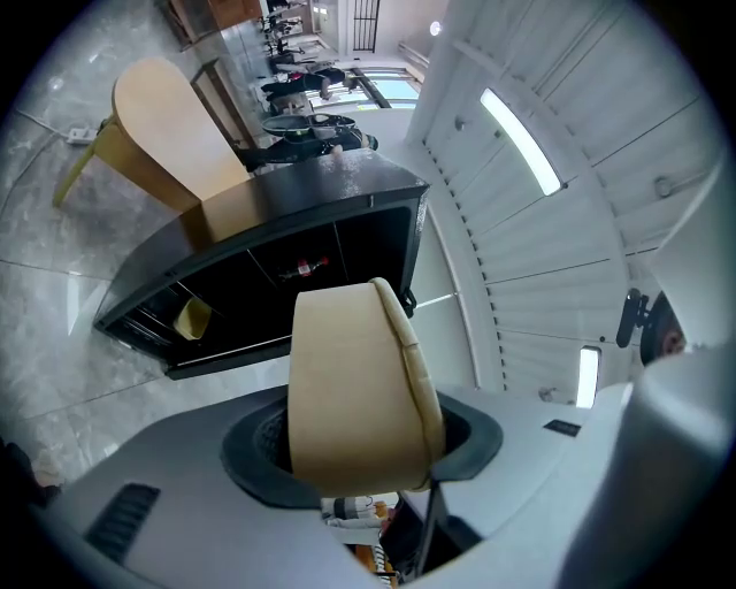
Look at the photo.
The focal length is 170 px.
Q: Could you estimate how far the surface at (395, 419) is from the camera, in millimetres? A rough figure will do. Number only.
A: 69
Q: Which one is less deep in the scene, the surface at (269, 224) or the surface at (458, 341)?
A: surface at (269, 224)
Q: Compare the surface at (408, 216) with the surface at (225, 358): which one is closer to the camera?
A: surface at (408, 216)
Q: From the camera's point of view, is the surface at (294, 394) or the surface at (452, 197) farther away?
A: surface at (452, 197)
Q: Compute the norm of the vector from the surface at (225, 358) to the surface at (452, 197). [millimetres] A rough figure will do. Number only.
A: 2958
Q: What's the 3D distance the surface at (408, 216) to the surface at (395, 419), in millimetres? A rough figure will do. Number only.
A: 289
